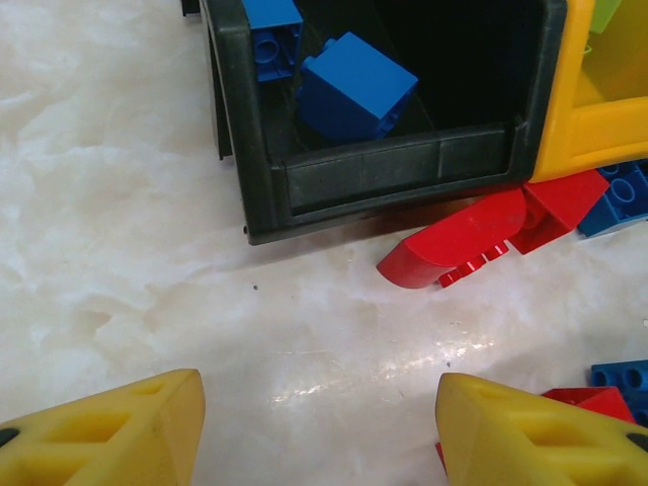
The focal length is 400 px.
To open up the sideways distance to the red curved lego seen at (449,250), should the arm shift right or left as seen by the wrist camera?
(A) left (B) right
A
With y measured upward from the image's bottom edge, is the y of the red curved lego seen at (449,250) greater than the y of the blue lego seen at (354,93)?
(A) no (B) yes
A
